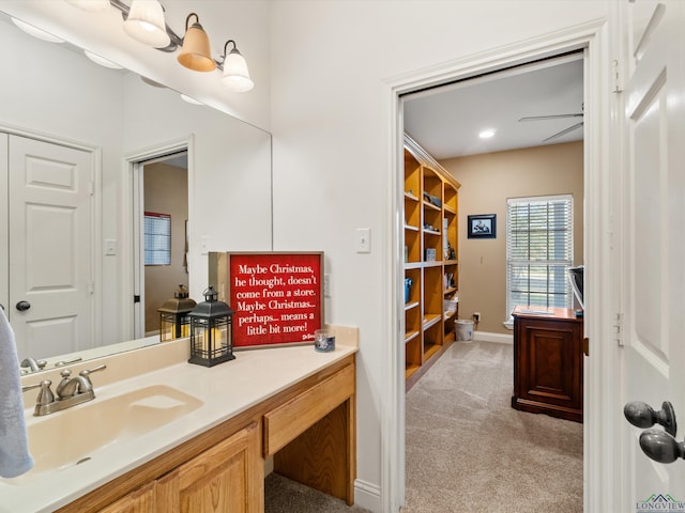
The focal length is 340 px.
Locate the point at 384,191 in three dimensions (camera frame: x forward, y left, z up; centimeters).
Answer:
(162, -20, 31)

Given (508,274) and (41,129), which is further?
(508,274)

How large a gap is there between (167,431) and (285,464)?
126 centimetres

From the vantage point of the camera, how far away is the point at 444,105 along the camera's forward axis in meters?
3.21

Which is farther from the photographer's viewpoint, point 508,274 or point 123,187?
point 508,274

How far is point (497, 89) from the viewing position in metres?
2.92

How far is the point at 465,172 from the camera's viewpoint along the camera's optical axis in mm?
4941

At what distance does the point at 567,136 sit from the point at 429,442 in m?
3.87

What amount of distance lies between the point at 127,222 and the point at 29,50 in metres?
0.61

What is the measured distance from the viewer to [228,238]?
1804mm

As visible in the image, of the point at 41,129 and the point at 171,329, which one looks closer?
the point at 41,129

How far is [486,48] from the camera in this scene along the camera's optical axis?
142 centimetres

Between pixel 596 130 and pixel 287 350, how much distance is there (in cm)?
158

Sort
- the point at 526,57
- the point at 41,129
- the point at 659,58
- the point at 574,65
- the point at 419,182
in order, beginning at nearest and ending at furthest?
the point at 659,58, the point at 41,129, the point at 526,57, the point at 574,65, the point at 419,182

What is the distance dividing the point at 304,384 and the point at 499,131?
12.5 ft

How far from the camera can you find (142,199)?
4.71ft

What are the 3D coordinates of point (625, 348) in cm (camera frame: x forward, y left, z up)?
(112, -94, -31)

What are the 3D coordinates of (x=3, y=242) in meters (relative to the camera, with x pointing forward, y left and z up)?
(1.04, 1.05, 0.04)

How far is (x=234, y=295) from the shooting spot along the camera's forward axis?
5.46 feet

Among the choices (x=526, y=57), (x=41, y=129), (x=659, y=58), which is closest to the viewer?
(x=659, y=58)

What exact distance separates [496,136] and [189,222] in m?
3.80

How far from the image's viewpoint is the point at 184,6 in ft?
4.96

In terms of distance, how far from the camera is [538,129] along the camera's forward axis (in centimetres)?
386
